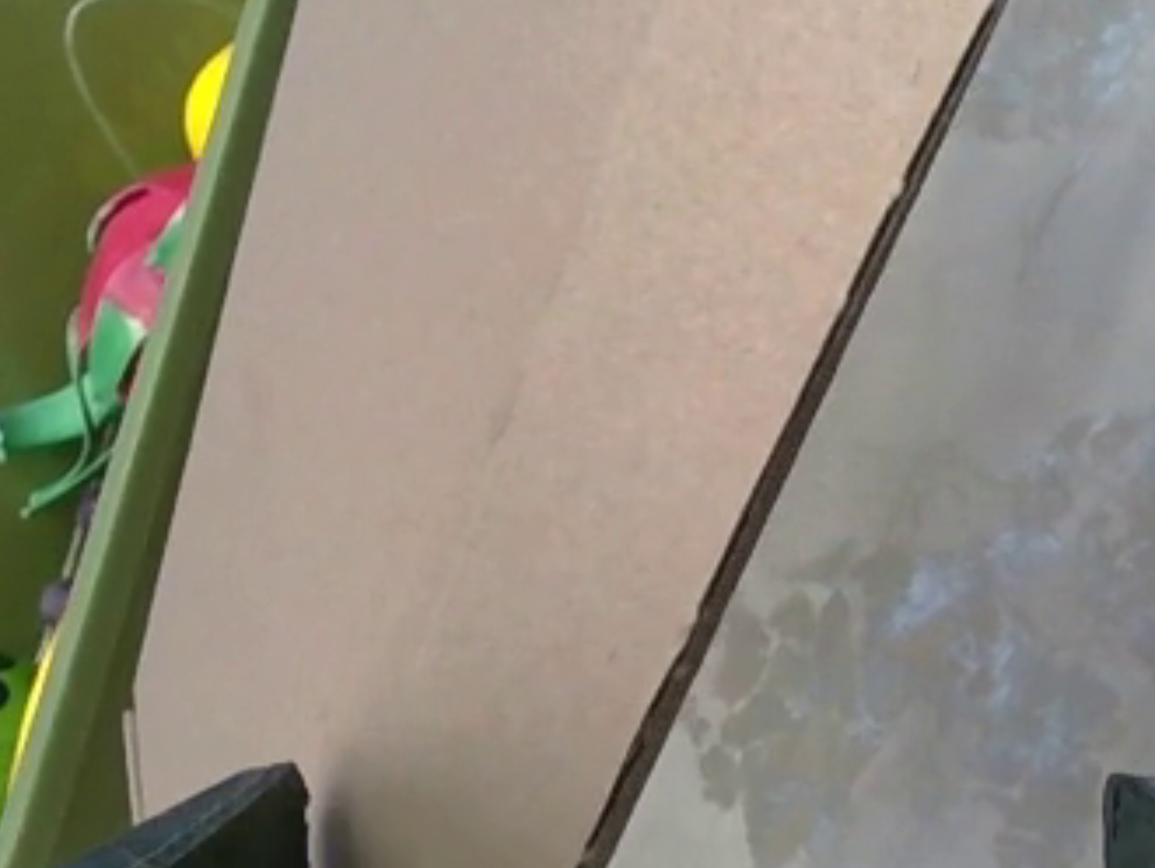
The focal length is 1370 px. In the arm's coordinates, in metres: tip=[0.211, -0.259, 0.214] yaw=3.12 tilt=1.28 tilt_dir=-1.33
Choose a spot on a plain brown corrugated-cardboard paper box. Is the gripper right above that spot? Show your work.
Plain brown corrugated-cardboard paper box: at (638, 36)
Going straight down, the gripper lands at: (699, 800)
Error right in the picture ≈ 0.035 m, after correcting for the viewing angle (in raw pixels, the point is left of the landing spot)
Error up in the picture ≈ 0.052 m
Picture right, in the arm's axes = (cos(yaw), sin(yaw)) = (cos(3.12), sin(3.12)) = (-1.000, 0.022)
Picture up, in the arm's axes = (-sin(yaw), cos(yaw)) = (-0.022, -1.000)
Move = error right * picture right + error up * picture up = 0.035 * (-1.000, 0.022) + 0.052 * (-0.022, -1.000) = (-0.036, -0.051) m
New position = tip + move = (0.211, -0.259) + (-0.036, -0.051) = (0.175, -0.310) m
Distance to move = sqrt((-0.036)^2 + (-0.051)^2) = 0.062 m
Lined up (within 0.02 m)? 0.062 >= 0.02, so no
